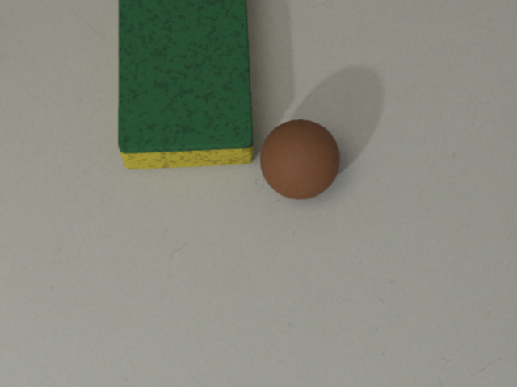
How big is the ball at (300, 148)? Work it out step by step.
Actual size ≈ 3.9 cm
Edges: (300, 119), (300, 199)
Size in the image = 199 − 119 = 80 px
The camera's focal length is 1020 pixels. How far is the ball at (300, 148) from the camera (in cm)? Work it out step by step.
Depth = focal length × actual size ÷ size in the image = 1020 × 3.9 ÷ 80 = 49.7 cm
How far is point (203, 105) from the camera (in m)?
0.507
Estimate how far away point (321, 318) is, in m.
0.496
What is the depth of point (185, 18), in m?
0.525
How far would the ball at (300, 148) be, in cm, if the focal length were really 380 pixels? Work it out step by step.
Depth = focal length × actual size ÷ size in the image = 380 × 3.9 ÷ 80 = 18.5 cm
